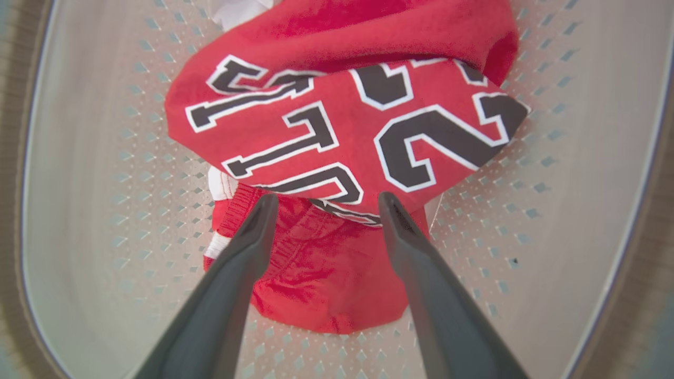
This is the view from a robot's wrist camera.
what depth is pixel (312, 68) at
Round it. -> 13 centimeters
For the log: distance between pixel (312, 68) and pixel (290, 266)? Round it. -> 12 centimeters
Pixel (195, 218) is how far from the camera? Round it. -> 22 centimeters
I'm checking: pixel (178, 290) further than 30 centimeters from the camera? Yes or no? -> no
